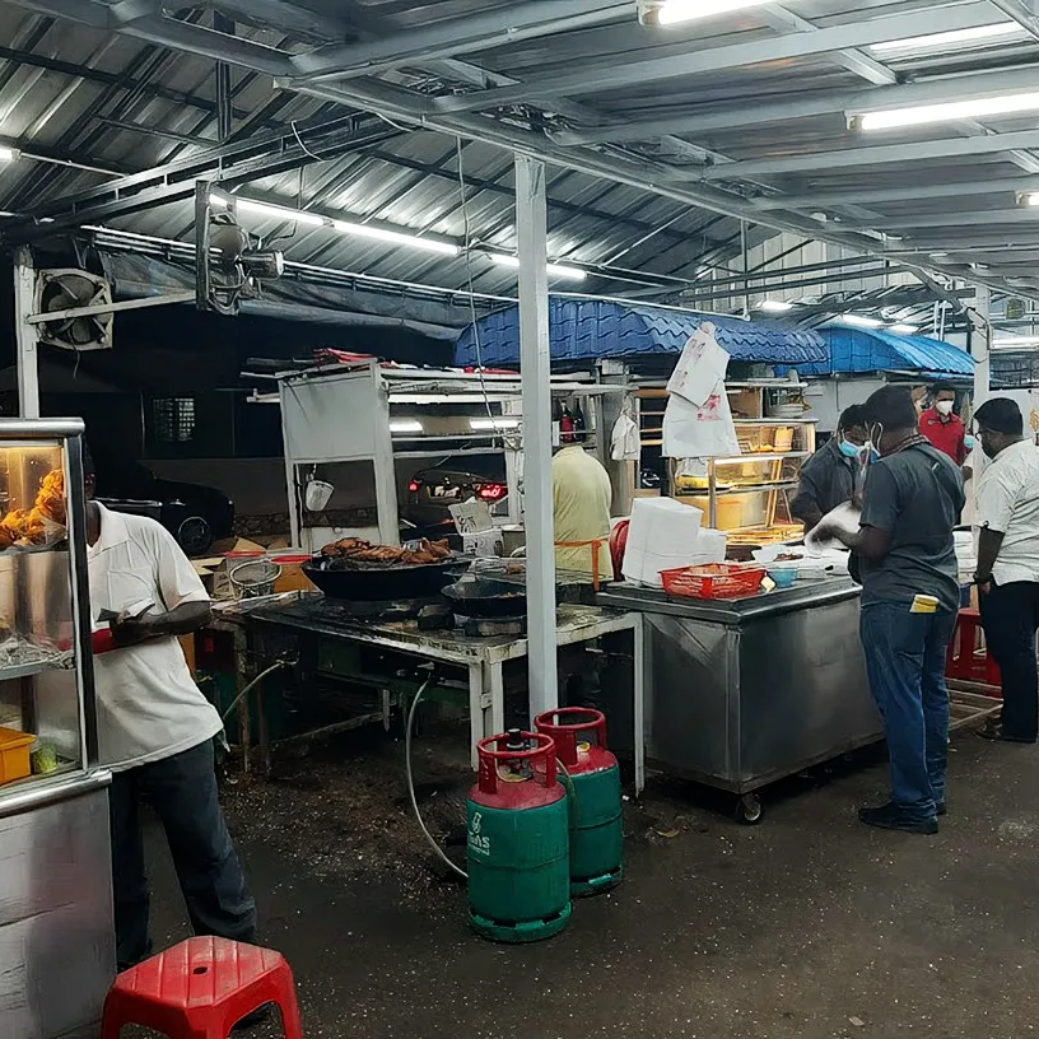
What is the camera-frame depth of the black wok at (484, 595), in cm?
435.9
